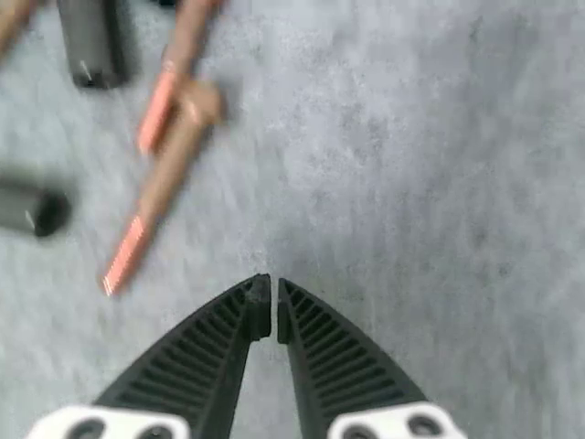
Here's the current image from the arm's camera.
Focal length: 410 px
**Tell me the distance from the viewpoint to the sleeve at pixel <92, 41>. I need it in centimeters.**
13.7

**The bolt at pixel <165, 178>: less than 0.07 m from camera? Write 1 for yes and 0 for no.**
0

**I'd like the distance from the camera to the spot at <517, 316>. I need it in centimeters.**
13.5

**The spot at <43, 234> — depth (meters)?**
0.146

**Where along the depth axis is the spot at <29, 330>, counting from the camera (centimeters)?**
14.5

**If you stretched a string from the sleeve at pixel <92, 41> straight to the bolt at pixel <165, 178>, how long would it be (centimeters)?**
5.0

